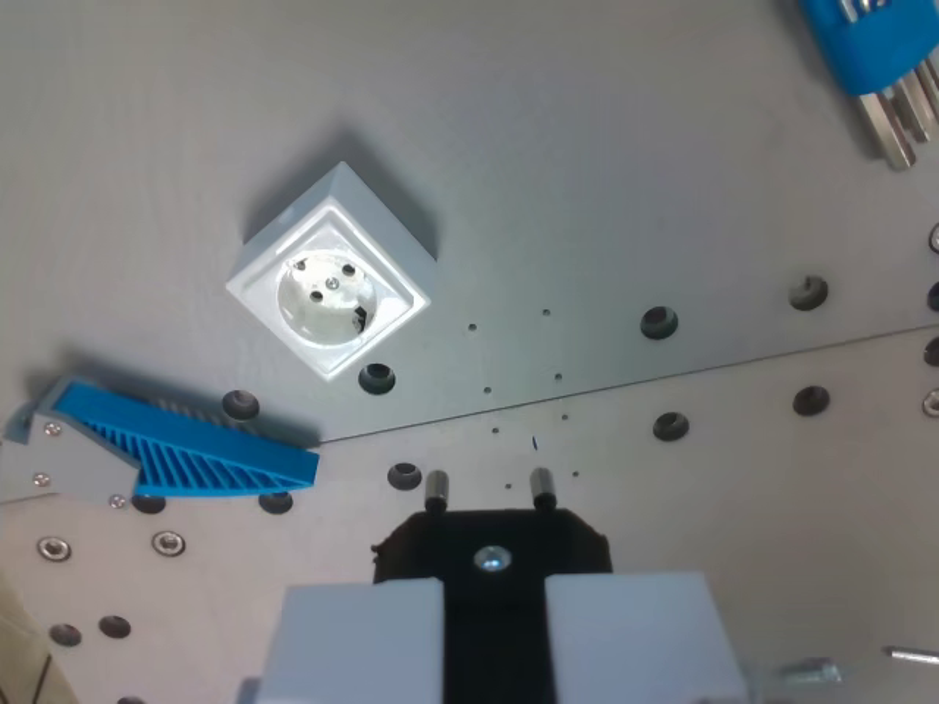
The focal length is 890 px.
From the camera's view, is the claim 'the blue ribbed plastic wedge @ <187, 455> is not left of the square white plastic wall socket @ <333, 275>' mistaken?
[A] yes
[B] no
[A] yes
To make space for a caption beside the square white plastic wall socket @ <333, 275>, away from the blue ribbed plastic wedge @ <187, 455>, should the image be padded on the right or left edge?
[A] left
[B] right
[B] right
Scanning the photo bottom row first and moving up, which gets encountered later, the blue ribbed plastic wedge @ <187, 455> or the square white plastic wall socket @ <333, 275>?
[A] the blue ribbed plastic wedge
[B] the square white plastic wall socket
[B] the square white plastic wall socket
